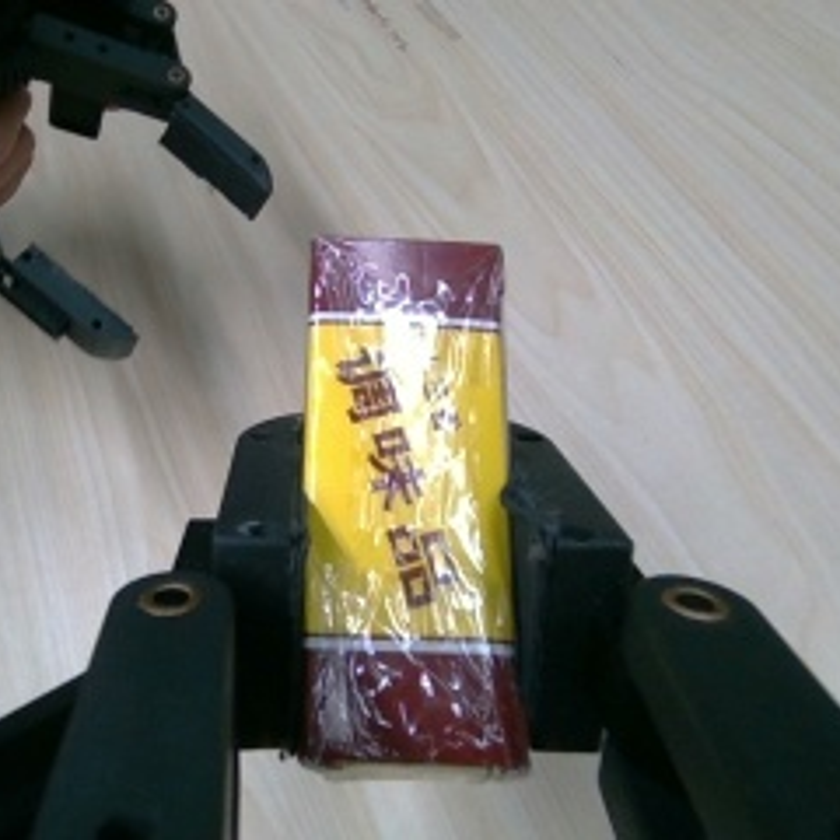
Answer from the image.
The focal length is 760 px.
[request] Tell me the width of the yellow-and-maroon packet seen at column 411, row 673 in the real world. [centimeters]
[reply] Around 2.2 cm across.
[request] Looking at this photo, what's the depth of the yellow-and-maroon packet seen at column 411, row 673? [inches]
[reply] Roughly 3.2 in from the viewpoint.
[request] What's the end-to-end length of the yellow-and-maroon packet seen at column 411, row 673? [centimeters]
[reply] About 6.4 cm, I think.
